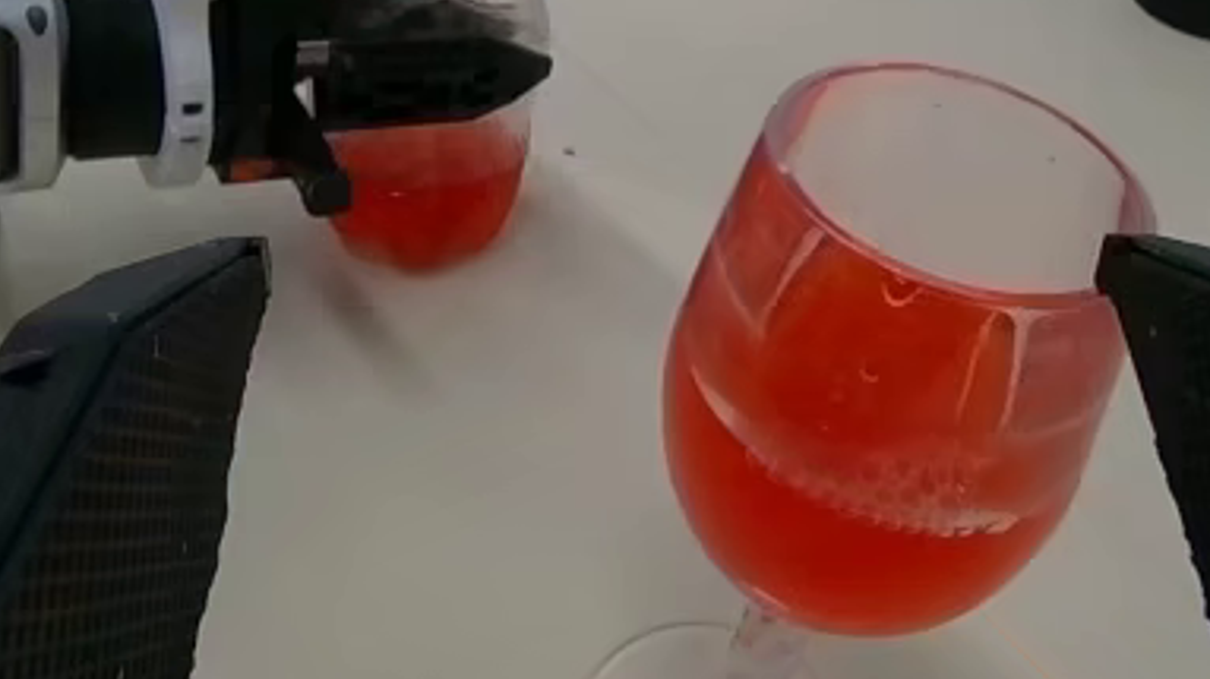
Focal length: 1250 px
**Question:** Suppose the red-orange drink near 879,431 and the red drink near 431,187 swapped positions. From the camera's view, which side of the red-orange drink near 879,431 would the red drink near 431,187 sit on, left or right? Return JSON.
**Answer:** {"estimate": "right"}

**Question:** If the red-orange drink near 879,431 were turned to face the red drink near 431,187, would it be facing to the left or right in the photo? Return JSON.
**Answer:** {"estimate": "left"}

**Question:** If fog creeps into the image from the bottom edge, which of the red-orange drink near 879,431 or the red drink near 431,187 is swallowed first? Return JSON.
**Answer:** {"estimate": "the red-orange drink"}

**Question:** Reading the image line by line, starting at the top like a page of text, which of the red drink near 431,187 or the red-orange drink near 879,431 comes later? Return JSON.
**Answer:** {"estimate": "the red-orange drink"}

